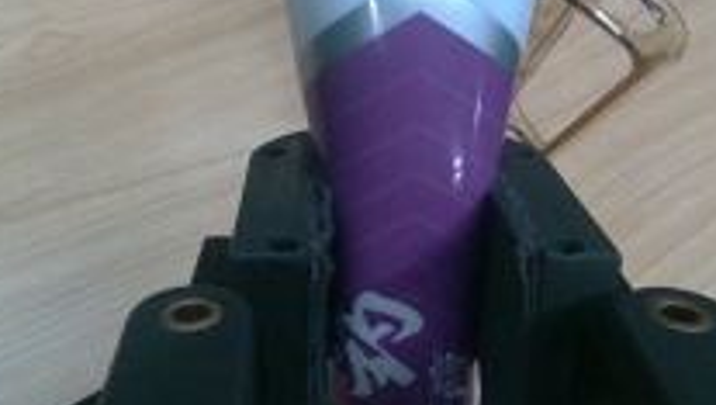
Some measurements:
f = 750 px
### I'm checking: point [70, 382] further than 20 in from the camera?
Nope.

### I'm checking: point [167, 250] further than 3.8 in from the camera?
Yep.

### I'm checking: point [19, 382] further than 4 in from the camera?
Yep.

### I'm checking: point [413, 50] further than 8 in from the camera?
Nope.

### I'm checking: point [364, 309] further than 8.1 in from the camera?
Nope.

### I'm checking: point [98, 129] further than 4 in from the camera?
Yep.

